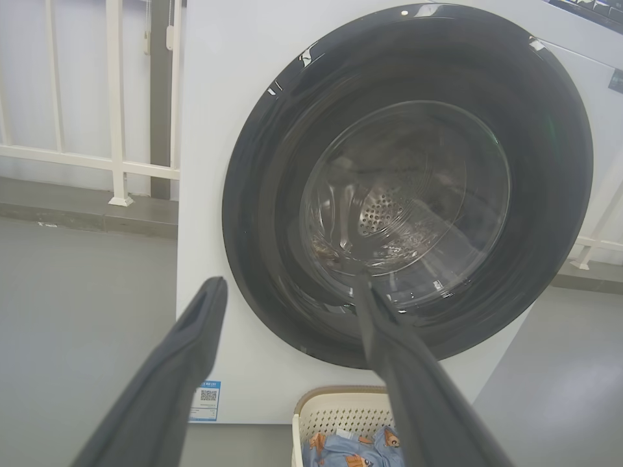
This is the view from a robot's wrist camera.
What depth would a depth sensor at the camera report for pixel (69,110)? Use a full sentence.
Pixel (69,110) has a depth from the camera of 959 millimeters.

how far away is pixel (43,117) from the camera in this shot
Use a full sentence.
The range from the camera to pixel (43,117) is 953 millimeters.

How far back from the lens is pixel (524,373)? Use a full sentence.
Pixel (524,373) is at a depth of 882 millimeters.

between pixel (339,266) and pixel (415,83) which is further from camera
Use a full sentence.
Between pixel (339,266) and pixel (415,83), the more distant from the lens is pixel (339,266).

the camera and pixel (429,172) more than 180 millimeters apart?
yes

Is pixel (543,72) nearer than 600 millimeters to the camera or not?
yes

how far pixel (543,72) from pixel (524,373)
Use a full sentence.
From pixel (543,72) to pixel (524,373) it is 841 millimeters.

